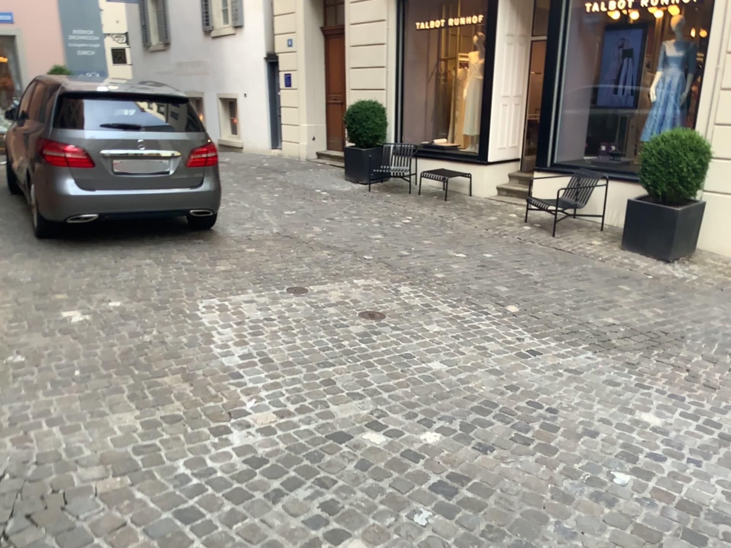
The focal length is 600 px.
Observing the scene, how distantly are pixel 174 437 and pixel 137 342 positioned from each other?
1.18m

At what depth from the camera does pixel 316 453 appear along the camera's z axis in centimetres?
255

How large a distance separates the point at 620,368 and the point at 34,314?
3.82 meters

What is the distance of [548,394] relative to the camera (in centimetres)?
340

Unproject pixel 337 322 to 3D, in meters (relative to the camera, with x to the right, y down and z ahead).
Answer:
(-0.16, 0.34, 4.24)

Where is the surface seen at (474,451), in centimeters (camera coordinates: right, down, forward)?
(52, 79, 270)

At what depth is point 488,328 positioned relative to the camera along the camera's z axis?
175 inches

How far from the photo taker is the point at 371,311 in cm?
454

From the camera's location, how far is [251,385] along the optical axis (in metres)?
3.17

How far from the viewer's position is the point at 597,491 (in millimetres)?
2473

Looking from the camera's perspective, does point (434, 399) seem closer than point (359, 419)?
No

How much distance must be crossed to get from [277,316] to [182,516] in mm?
2246

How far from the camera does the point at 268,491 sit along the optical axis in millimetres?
2262

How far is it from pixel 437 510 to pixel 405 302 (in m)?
2.68

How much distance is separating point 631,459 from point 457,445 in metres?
0.80

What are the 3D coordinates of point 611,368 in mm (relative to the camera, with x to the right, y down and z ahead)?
(1638, 611, 3904)

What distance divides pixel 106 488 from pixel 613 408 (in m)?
2.57

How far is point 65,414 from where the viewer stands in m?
2.69

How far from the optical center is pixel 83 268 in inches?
196
